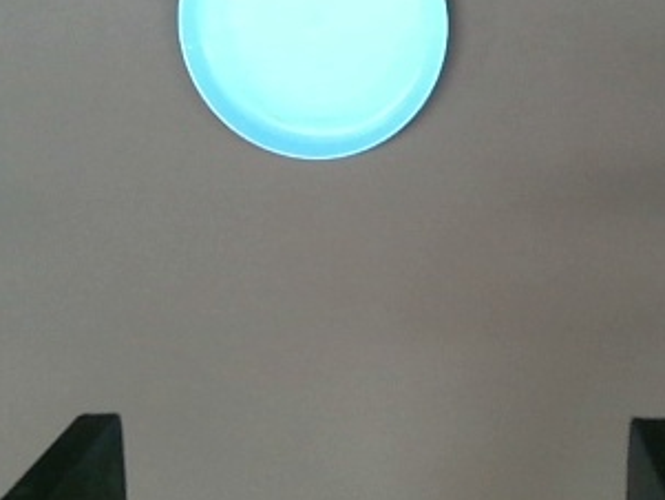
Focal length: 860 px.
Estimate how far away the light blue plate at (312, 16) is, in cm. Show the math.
Physical size ≈ 18.3 cm
Edge pixels: (180, 22), (447, 22)
Size in pixels = 447 - 180 = 267 px
Distance = focal length * physical size / size in pixels = 860 * 18.3 / 267 = 58.9 cm
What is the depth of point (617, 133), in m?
0.601
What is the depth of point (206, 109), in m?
0.616
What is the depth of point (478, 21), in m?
0.590
